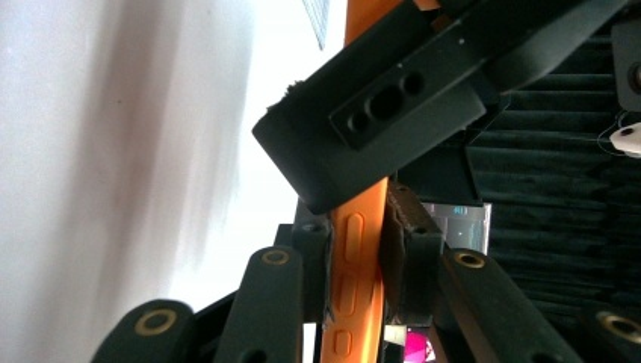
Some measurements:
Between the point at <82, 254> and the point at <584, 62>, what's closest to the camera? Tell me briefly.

That's the point at <82, 254>.

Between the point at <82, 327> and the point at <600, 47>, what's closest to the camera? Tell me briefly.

That's the point at <82, 327>.

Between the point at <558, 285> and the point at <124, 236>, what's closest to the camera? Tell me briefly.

That's the point at <124, 236>.

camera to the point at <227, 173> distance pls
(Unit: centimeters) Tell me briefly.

19.0 cm from the camera.

